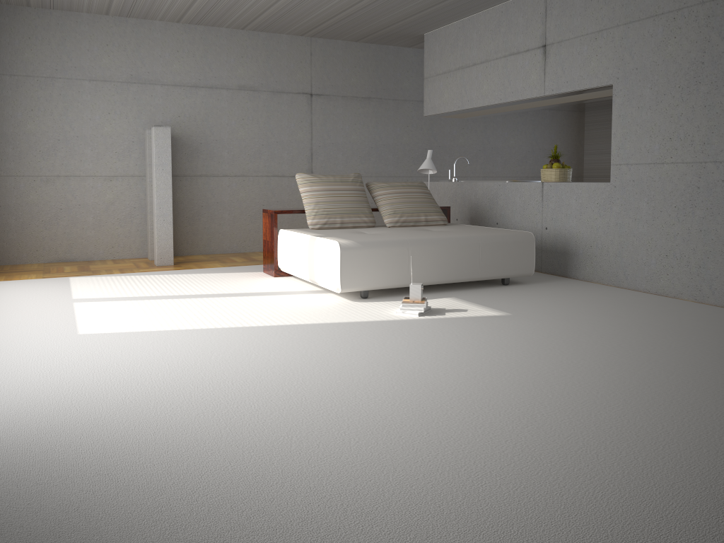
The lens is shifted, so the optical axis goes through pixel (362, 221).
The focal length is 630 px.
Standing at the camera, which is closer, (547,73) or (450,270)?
(450,270)

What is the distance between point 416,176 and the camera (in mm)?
10177

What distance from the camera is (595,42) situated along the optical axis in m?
6.22

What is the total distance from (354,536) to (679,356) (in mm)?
2650

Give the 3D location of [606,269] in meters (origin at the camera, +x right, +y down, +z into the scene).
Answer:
(2.42, 0.47, 6.18)

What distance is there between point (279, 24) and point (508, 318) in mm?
5544

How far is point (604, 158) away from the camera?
11.3 m

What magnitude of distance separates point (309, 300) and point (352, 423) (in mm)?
2746

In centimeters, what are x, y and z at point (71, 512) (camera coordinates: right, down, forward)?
(-91, 91, 196)

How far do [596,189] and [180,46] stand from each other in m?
5.64

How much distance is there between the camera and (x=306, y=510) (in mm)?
1970

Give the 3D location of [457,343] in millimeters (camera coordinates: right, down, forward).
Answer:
(604, 778, 3970)

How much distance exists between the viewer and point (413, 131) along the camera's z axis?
1010 cm

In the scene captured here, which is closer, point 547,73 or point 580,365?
point 580,365

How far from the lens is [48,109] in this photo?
306 inches

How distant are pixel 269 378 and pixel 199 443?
2.71 ft

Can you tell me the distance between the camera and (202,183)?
8.66 metres

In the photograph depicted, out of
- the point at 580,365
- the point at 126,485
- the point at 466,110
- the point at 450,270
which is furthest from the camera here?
the point at 466,110

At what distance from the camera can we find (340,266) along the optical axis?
525 centimetres

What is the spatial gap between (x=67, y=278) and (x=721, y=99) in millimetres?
6442

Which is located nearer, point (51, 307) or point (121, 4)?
point (51, 307)

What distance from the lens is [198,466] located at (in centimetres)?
228

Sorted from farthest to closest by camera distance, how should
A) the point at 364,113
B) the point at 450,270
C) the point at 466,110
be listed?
the point at 364,113 > the point at 466,110 > the point at 450,270
